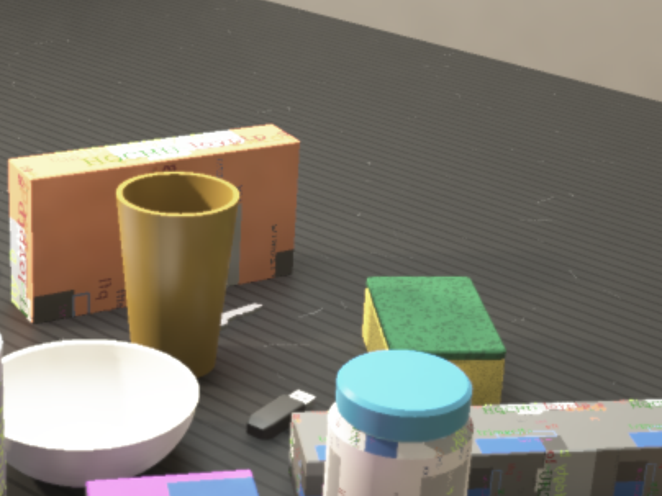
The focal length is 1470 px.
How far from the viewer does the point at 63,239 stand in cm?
85.9

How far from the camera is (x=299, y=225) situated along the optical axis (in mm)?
1038

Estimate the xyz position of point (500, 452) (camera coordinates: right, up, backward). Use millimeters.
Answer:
(80, -97, -697)

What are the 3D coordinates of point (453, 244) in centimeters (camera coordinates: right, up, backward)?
(8.5, 0.2, -102.1)

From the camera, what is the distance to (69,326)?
2.857 feet

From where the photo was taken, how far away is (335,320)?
900 mm

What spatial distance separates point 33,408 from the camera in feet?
2.478

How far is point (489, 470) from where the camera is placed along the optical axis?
699 mm

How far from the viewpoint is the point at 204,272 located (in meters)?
0.790

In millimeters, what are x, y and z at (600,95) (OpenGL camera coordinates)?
(254, 143, -1379)

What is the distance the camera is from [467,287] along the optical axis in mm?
861

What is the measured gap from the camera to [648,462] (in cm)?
71.4
